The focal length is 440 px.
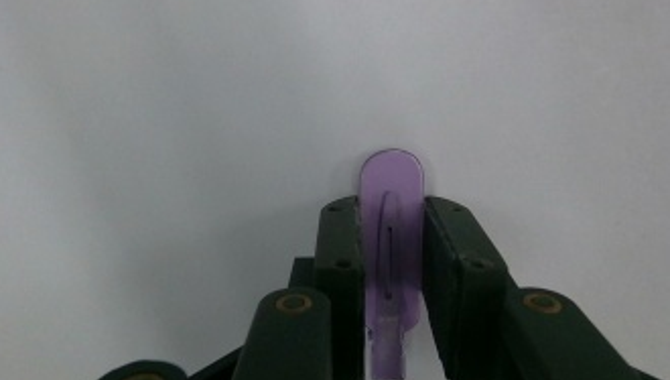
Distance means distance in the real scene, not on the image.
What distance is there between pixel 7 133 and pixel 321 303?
3.70 inches

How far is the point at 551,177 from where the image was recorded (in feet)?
0.35

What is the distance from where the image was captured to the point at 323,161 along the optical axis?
10.8 cm

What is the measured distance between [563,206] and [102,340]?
124mm

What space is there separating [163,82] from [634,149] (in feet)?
0.38

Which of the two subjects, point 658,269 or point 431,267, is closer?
point 431,267

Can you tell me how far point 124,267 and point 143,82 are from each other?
4.6 centimetres

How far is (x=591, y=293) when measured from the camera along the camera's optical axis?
10.9cm

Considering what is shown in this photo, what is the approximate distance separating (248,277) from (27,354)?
0.210 feet

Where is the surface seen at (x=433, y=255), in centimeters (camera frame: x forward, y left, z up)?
(8.4, -1.9, -1.3)

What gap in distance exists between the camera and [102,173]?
0.11 meters

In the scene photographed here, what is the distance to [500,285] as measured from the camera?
0.07 metres

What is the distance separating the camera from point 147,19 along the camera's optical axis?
10.6 centimetres

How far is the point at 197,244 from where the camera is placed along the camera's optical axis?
0.369ft

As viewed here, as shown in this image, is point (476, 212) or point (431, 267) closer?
point (431, 267)

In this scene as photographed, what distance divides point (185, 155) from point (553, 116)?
0.293ft

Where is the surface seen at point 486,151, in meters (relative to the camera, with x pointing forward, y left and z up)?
(0.106, -0.037, 0.009)

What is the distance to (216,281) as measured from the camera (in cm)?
11.4

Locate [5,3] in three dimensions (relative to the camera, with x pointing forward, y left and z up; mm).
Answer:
(107, 76, 43)

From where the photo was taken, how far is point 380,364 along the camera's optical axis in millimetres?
89
